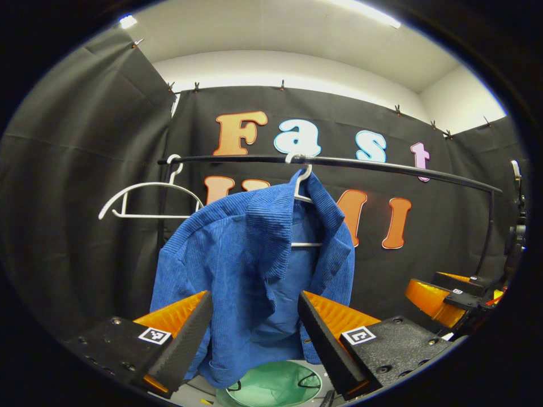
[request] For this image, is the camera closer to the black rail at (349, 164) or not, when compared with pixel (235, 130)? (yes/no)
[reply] Yes
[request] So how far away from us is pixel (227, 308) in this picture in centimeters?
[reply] Roughly 23.4 cm
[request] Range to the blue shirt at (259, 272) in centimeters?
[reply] Roughly 27.1 cm
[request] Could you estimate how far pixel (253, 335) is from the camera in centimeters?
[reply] Roughly 33.8 cm
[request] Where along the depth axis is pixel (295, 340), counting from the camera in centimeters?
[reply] Roughly 37.3 cm
